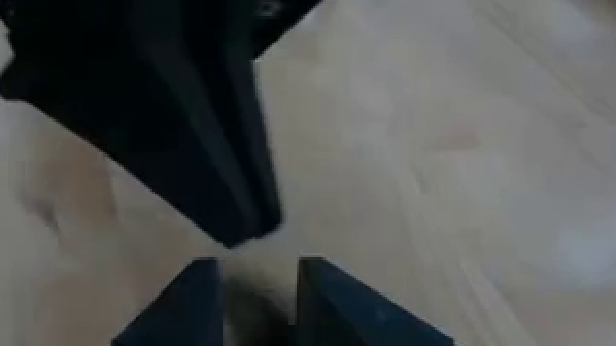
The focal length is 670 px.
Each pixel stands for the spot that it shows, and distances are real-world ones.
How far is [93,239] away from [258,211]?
106 millimetres

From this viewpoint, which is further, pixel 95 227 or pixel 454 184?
pixel 454 184

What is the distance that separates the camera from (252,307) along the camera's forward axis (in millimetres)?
241

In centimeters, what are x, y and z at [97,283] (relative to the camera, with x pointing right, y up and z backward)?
(-7.9, -4.1, -24.2)

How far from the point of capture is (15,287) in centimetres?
23.5

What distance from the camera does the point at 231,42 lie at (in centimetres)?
19.2

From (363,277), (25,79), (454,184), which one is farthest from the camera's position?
(454,184)

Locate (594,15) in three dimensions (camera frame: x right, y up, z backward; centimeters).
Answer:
(17.0, 9.6, -43.8)

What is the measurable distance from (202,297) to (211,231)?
0.303 ft

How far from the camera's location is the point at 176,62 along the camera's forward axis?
17.0 cm

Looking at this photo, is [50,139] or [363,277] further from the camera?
[50,139]

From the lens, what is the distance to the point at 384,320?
84 millimetres

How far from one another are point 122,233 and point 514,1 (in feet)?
0.99

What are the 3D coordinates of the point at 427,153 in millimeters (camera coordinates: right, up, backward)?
(53, 9, -320)

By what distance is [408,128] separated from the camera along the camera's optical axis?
0.33 meters

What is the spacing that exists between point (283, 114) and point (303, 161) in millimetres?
36

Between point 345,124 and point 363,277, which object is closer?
point 363,277

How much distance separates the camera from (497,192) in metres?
0.30

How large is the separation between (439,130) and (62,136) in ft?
0.59

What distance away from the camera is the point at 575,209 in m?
0.30

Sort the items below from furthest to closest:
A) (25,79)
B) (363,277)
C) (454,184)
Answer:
(454,184)
(363,277)
(25,79)

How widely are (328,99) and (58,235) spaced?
0.15m

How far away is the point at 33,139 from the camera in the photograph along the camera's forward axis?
0.988ft
